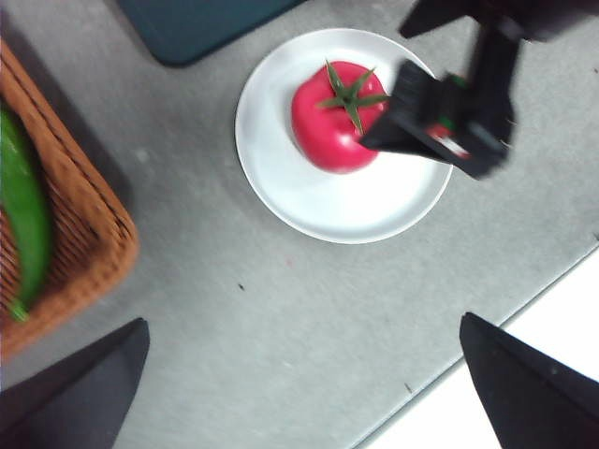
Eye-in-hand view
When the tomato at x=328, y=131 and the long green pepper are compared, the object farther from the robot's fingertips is the long green pepper.
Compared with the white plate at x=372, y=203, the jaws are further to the left in the image.
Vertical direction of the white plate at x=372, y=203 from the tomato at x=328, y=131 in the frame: down
